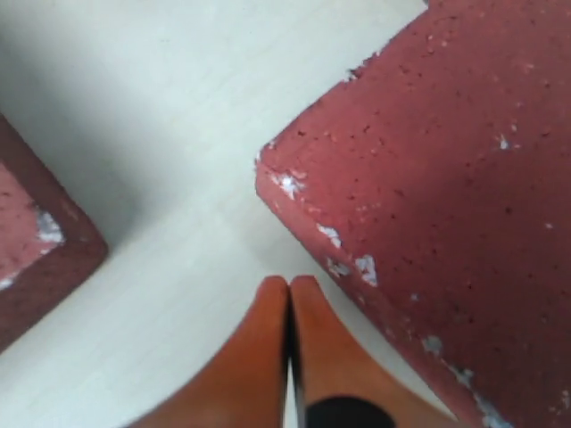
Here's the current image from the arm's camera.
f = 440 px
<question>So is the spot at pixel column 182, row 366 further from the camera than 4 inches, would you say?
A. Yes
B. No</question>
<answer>A</answer>
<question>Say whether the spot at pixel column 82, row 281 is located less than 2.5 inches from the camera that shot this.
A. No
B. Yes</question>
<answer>A</answer>
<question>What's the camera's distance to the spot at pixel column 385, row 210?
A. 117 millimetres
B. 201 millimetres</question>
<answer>A</answer>
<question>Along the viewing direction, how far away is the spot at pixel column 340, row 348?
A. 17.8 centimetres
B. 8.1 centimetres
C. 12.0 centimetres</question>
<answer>B</answer>
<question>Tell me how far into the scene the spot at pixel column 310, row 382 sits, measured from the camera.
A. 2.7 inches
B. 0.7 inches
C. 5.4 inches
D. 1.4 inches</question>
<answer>A</answer>
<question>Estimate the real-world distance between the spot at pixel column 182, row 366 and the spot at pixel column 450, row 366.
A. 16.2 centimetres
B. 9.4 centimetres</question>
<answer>B</answer>
